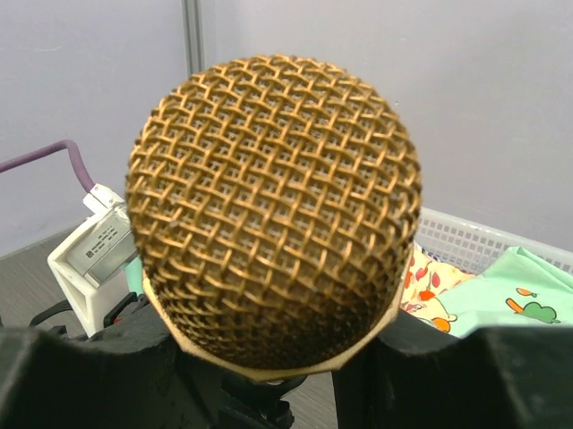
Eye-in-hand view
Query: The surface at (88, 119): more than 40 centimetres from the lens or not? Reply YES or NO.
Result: YES
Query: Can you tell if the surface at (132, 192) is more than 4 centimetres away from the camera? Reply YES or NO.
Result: YES
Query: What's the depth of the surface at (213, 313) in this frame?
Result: 6.1 centimetres
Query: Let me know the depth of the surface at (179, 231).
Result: 6.2 centimetres
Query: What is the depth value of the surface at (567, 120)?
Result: 52.4 centimetres
